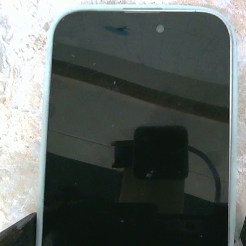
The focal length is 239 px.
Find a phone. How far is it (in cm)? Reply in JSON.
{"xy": [136, 145], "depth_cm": 9.0}
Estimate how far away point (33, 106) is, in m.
0.105
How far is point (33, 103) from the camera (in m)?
0.105
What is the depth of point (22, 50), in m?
0.107
